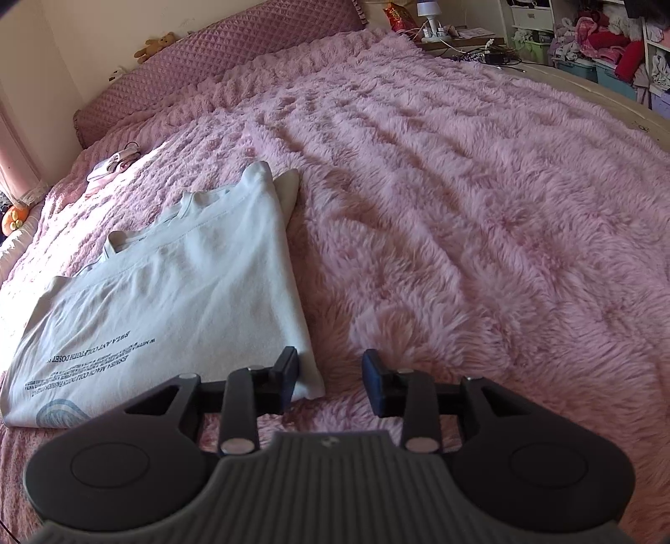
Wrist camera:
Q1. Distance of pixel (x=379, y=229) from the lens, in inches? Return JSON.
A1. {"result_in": 9.8}

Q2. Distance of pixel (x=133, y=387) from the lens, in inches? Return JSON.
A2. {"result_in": 7.1}

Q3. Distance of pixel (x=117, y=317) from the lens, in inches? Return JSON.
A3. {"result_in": 11.2}

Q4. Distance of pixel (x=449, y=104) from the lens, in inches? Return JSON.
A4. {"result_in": 16.2}

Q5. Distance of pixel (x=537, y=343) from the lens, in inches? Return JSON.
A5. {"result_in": 5.5}

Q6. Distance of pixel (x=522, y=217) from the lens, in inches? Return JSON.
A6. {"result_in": 7.8}

